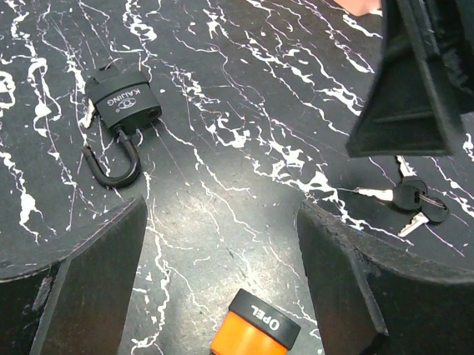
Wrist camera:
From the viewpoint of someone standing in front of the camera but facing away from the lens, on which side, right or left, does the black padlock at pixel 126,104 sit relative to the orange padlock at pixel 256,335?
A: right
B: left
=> B
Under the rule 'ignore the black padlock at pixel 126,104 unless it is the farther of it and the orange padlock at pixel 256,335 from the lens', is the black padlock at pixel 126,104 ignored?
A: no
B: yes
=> A
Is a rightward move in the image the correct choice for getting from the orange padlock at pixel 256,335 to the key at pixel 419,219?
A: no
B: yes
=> B
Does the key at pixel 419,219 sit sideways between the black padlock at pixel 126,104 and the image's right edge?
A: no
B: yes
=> B
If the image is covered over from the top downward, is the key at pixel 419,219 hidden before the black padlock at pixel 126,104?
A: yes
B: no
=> B
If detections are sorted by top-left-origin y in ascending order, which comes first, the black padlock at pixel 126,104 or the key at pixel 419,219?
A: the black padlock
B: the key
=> A
